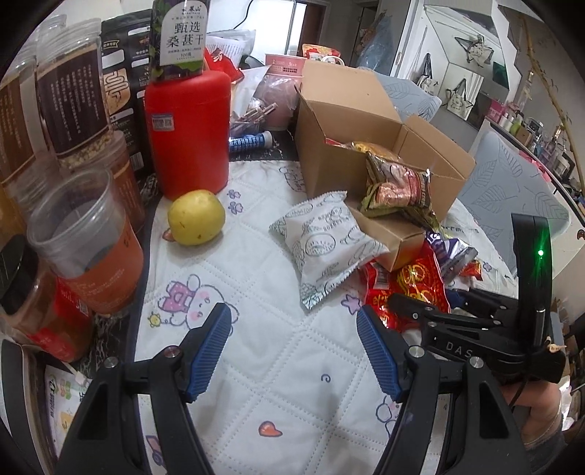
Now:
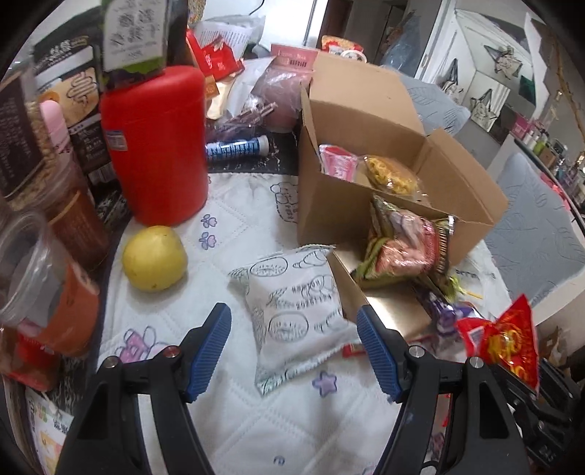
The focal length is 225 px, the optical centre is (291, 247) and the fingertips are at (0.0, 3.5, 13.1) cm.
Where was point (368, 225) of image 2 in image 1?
[366, 178]
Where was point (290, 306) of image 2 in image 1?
[319, 229]
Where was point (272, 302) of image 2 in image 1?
[305, 231]
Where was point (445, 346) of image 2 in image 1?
[442, 275]
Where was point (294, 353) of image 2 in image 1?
[328, 265]
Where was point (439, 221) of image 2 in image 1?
[418, 172]
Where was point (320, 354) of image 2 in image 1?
[349, 266]
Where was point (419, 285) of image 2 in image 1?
[410, 220]
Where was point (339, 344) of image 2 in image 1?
[362, 256]
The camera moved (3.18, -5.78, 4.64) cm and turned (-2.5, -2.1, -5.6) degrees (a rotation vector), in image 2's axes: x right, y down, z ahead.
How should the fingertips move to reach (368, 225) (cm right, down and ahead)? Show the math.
Match in image 1: (366, 178)
Lens distortion: too large to triangulate
Depth by eye ≈ 19.6 cm
Right of the camera ≈ 7.1 cm
Down from the camera ≈ -2.0 cm
Offset = (right, down, depth) - fingertips = (7.1, -2.0, 19.6) - (0.0, 3.5, 13.1) = (7.1, -5.5, 6.5) cm
If I closed now, would that point be between the fingertips? no
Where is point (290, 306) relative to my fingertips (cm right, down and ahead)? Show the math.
Match in image 1: (319, 229)
Lens distortion: small
Without the rotation = (319, 229) rotated by (2.5, 2.1, 5.6) degrees = (330, 222)
Disparity in y = 222 - 306 = -84 px
Pixels from centre = 222 - 247 = -25 px
Depth = (focal length * move down - pixels from centre * move ahead) / disparity = (225 * (-5.78) - (-25) * 4.64) / (-84) = (-1300.5 - (-116)) / (-84) = -1184.5 / (-84) = 14.1 cm
Right of the camera = (x - centre x) * depth / focal length = (290 - 291) * 14.1 / 225 = -0.1 cm
Down from the camera = (y - centre y) * depth / focal length = (306 - 247) * 14.1 / 225 = 3.7 cm
Offset = (right, down, depth) - fingertips = (-0.1, 3.7, 14.1) - (0.0, 3.5, 13.1) = (-0.1, 0.2, 1.0) cm
If I closed now, would that point be between the fingertips? maybe
